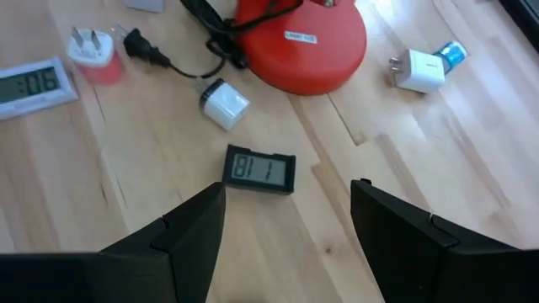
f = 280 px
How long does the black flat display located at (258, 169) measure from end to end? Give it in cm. 6.2 cm
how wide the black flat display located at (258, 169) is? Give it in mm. 33 mm
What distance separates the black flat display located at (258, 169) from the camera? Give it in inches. 9.7 in
